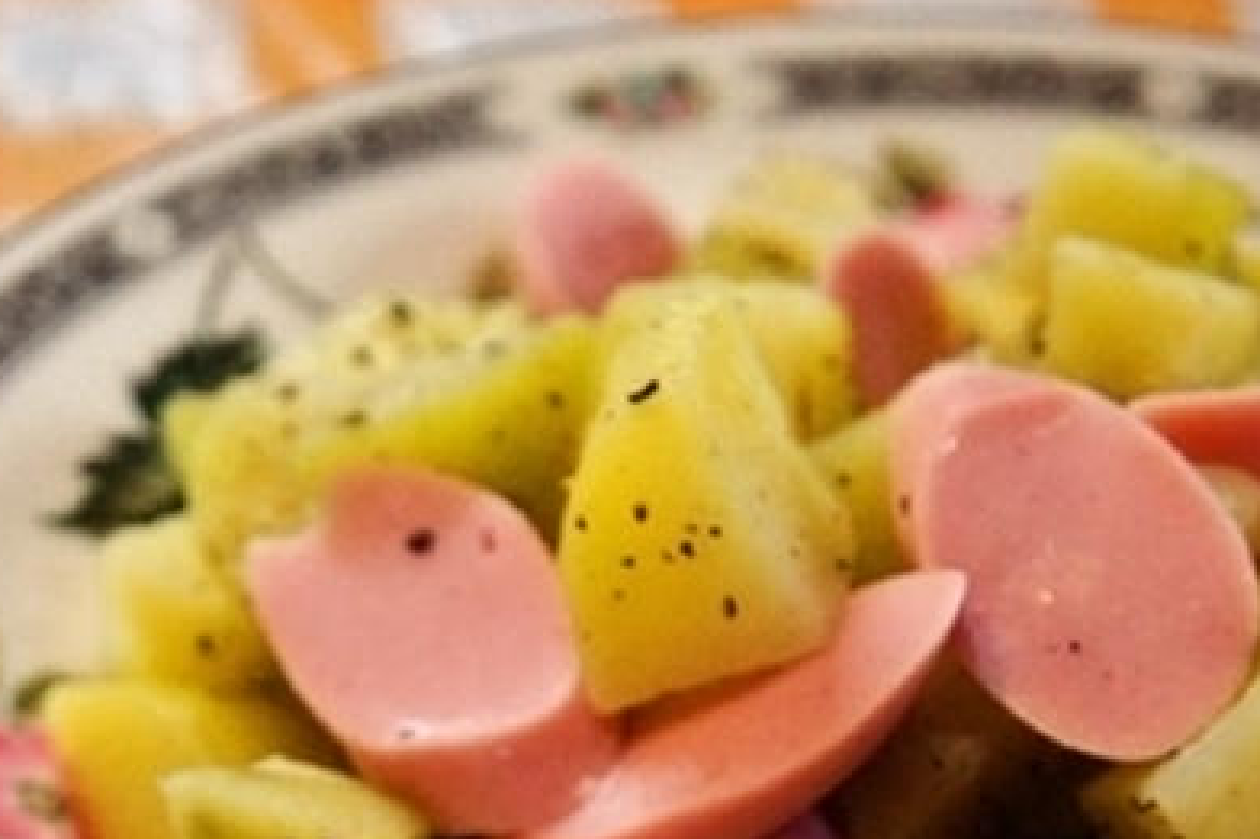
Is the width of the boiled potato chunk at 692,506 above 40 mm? no
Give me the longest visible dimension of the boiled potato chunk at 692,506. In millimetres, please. 36 mm
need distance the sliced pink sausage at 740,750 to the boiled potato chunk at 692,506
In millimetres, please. 22 mm
